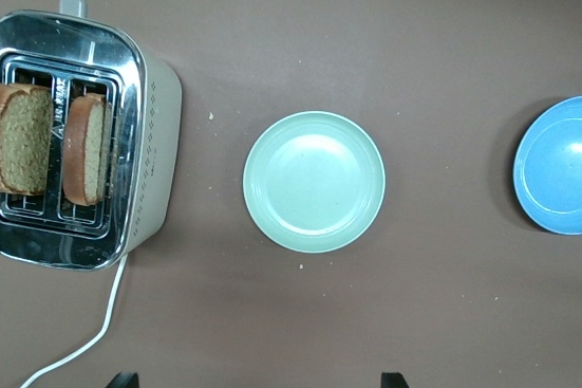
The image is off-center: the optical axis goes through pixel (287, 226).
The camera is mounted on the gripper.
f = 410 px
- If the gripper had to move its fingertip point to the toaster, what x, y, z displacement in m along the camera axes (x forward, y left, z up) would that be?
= [0.216, 0.189, 0.222]
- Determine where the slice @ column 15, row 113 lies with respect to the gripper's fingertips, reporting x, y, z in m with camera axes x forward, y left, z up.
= [0.205, 0.238, 0.165]
